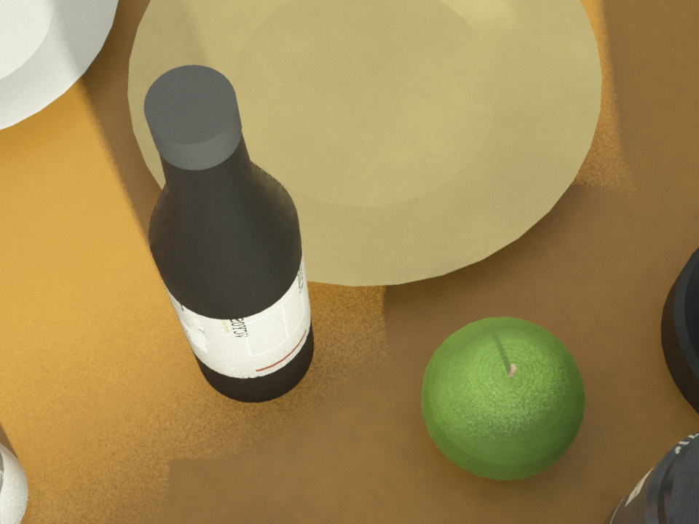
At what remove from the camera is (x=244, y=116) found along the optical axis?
628 mm

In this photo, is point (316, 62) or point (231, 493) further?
point (316, 62)

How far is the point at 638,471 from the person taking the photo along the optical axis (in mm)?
548

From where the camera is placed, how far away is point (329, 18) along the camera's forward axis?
65.4cm

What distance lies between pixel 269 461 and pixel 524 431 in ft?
0.433

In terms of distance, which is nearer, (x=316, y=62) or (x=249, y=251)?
(x=249, y=251)

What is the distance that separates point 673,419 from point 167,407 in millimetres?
250

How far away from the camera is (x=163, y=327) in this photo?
0.582 meters

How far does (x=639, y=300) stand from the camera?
584mm

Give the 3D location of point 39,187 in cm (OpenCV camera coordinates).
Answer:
(-16.8, -4.1, 61.6)

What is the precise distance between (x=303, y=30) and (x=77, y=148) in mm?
144

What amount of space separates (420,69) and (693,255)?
0.185m

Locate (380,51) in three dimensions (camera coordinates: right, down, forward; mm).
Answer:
(18, -120, 644)

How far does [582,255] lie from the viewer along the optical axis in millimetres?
595

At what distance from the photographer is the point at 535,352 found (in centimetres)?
50.3

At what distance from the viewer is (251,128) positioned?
2.050 feet

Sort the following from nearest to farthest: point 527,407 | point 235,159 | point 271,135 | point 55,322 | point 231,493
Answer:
point 235,159 → point 527,407 → point 231,493 → point 55,322 → point 271,135
